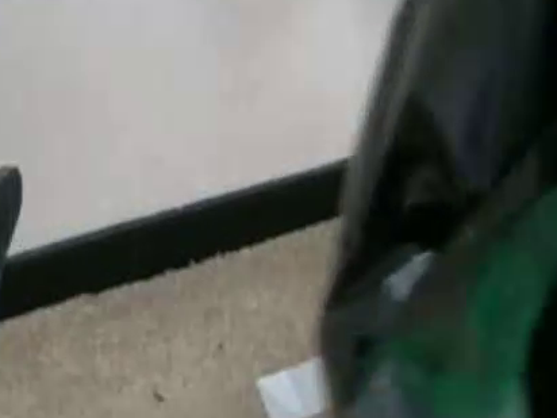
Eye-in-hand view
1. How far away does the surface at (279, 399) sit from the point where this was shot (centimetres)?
59.3cm
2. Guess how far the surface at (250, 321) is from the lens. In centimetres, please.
66.7cm
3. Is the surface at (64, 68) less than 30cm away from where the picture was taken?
no
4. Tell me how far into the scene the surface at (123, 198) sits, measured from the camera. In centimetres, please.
70.6cm
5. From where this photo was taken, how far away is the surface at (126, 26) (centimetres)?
66.4cm
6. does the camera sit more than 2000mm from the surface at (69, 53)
no
